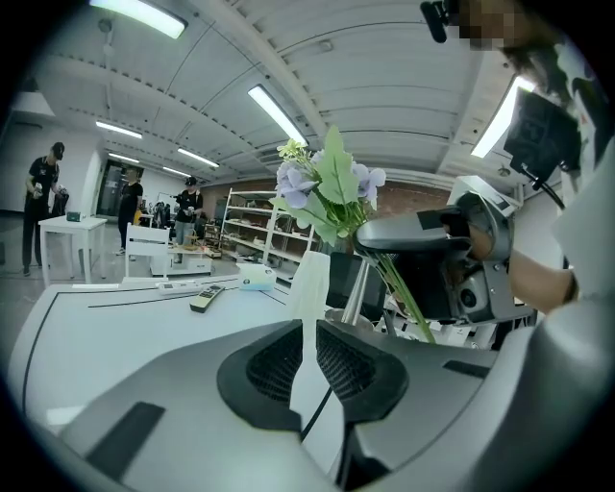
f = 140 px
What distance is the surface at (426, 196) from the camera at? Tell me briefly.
Relative to the camera, the surface at (426, 196) sits at a depth of 2.2 meters.

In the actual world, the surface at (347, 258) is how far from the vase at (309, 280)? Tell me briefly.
The Euclidean distance from the surface at (347, 258) to the vase at (309, 280) measures 0.9 meters.

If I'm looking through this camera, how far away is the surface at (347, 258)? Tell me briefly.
Along the camera's viewing axis, the surface at (347, 258) is 1.1 meters out.

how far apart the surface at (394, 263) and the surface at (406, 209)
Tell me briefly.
Between the surface at (394, 263) and the surface at (406, 209), the distance is 2.9 meters.

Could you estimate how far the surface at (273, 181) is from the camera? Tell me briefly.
In this image, the depth of the surface at (273, 181) is roughly 3.8 meters.

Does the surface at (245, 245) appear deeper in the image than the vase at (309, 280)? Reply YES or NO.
YES

